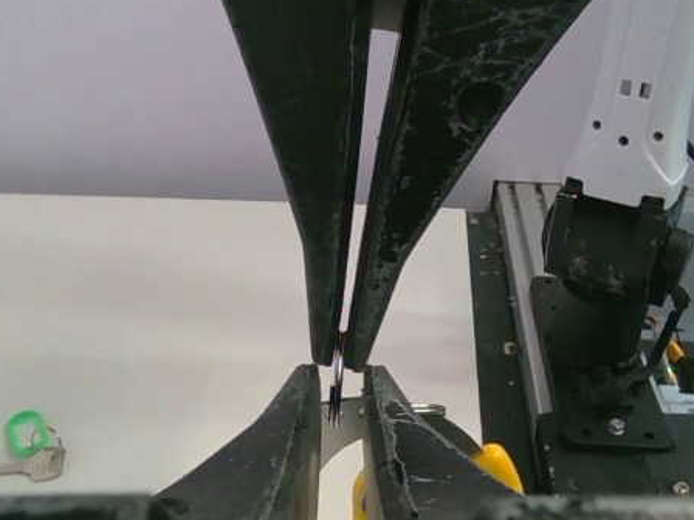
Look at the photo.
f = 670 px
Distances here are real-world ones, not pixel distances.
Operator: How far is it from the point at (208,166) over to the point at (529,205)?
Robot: The distance of the point at (208,166) from the point at (529,205) is about 369 millimeters.
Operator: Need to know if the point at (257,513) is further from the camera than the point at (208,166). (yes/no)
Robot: No.
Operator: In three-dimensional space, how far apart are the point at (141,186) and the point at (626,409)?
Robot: The segment joining the point at (141,186) and the point at (626,409) has a length of 607 millimeters.
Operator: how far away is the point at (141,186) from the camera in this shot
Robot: Looking through the camera, the point at (141,186) is about 817 millimeters away.
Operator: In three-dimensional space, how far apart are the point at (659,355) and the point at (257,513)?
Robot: Between the point at (659,355) and the point at (257,513), the distance is 485 millimeters.
